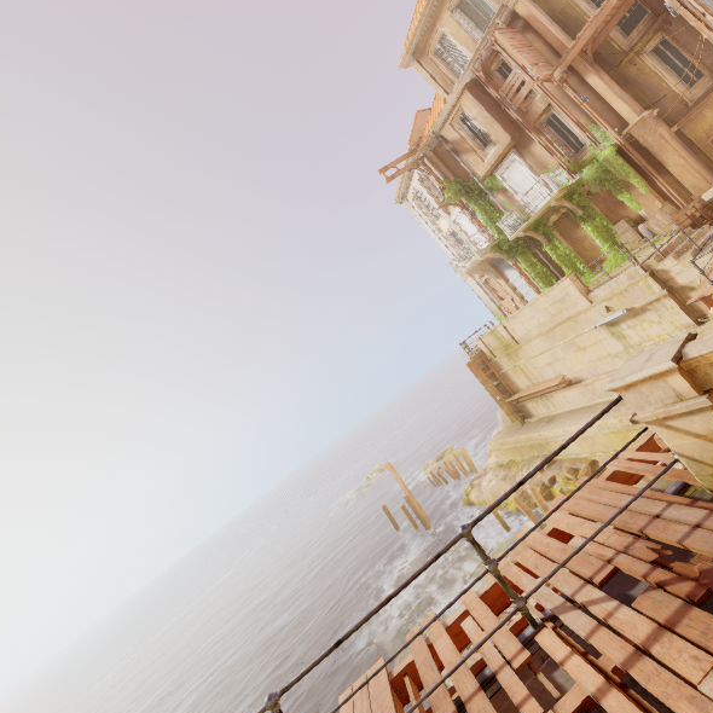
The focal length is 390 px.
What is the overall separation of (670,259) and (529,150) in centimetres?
1055

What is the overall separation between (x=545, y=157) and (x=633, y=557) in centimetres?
2181

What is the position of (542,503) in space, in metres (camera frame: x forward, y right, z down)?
(16.90, 8.04, 6.31)

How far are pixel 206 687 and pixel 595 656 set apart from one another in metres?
42.3

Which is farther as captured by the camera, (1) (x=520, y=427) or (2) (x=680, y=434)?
(1) (x=520, y=427)

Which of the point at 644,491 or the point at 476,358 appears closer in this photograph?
the point at 644,491

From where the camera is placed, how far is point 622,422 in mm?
15586

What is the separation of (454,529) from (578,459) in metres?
11.7

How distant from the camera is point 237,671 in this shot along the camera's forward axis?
31627 millimetres

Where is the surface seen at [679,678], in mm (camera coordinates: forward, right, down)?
(2305, 1884, 1868)

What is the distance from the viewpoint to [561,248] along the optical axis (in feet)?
68.6

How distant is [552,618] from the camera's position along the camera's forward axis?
3.30 metres

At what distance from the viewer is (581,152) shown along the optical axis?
18671 mm

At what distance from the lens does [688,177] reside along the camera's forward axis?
622 inches

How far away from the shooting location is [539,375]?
68.3 ft

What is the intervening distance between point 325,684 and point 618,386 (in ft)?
81.6

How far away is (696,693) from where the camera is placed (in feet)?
6.81

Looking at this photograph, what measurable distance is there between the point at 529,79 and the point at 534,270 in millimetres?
9641

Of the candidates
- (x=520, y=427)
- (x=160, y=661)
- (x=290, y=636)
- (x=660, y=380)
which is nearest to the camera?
(x=660, y=380)

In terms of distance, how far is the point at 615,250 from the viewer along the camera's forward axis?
62.1 ft

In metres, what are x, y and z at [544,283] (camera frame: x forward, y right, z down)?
(22.52, 11.06, -4.34)

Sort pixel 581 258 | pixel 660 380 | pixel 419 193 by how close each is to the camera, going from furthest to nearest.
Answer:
pixel 419 193, pixel 581 258, pixel 660 380

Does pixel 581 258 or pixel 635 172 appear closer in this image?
pixel 635 172
